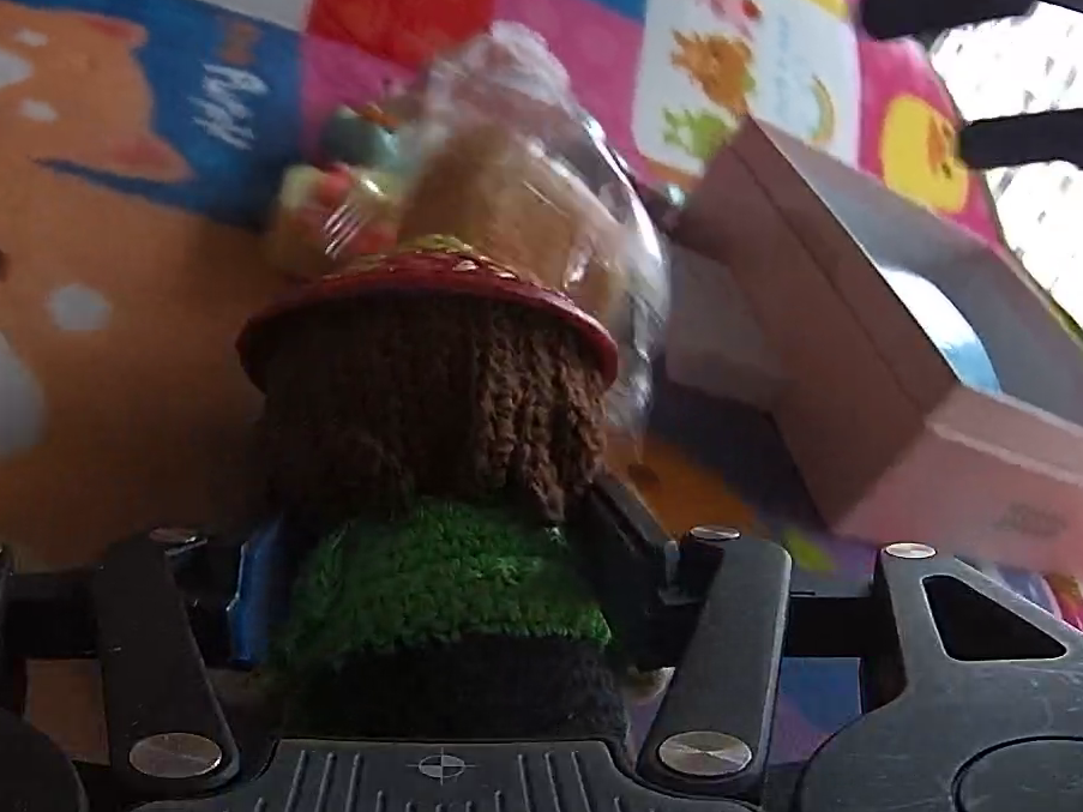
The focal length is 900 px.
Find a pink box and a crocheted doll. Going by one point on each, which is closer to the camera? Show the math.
Pink box: at (1045, 473), depth: about 25.1 cm
Crocheted doll: at (432, 419), depth: about 13.2 cm
Comparison: 13.2 < 25.1
Answer: crocheted doll
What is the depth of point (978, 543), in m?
0.269
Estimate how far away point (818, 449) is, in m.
0.288
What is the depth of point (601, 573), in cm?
11.9
